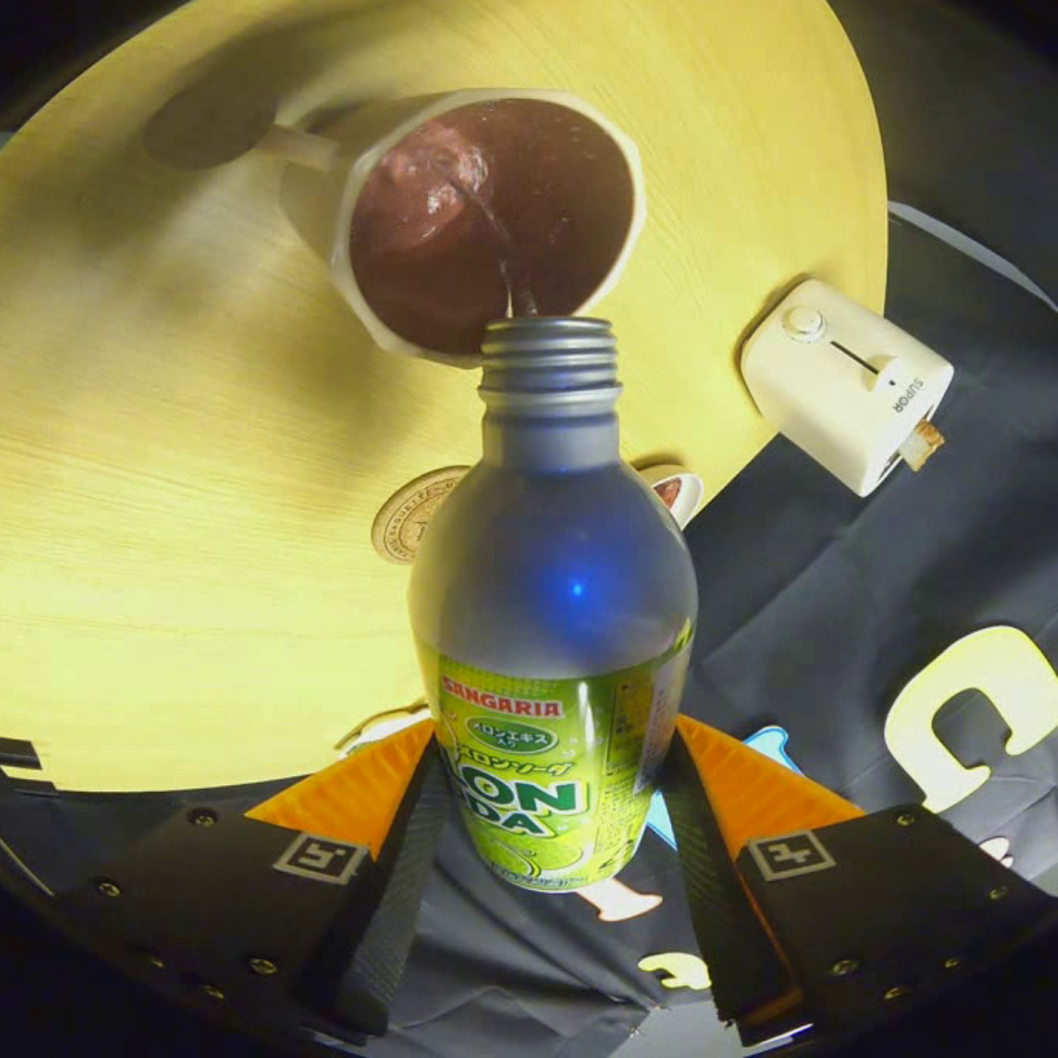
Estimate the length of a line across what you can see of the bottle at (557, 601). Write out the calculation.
Physical span ≈ 5.6 cm
Opposite edges: (415, 633), (691, 572)
Span in pixels = √((691 - 415)² + (633 - 572)²) = 283 px
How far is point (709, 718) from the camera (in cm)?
69.2
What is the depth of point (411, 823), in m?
0.09
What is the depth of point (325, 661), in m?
0.41
